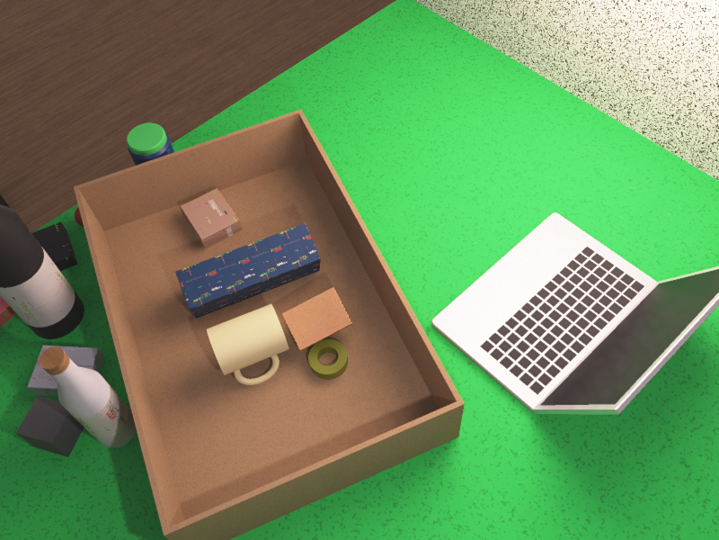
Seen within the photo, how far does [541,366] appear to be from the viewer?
1.045 meters

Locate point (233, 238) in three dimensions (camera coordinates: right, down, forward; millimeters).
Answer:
(-219, -54, 1222)

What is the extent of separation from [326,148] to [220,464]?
621mm

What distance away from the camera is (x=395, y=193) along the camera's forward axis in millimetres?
1261

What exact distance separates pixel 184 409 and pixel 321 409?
0.672ft

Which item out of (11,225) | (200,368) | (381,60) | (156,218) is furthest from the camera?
(381,60)

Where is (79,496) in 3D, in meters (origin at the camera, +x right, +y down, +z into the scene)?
(-0.393, 0.318, 0.989)

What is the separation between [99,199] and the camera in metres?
1.186

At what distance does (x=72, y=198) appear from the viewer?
241.4cm

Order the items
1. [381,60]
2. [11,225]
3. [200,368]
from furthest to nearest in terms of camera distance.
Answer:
[381,60]
[200,368]
[11,225]

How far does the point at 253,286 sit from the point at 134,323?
0.211 meters

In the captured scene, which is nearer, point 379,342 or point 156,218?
point 379,342

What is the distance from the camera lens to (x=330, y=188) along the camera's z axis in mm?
1198

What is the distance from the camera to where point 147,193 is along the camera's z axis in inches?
48.07

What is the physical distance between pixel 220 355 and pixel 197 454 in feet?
0.485

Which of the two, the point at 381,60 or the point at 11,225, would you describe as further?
the point at 381,60

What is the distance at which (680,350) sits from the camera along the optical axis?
41.75 inches

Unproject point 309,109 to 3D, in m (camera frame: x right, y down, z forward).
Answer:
(-0.099, -0.318, 1.394)

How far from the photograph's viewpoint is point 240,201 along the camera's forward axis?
1.268 m

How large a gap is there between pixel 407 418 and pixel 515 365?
0.588ft

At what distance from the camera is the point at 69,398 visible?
89.7 centimetres

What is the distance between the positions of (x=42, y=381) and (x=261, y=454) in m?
0.355
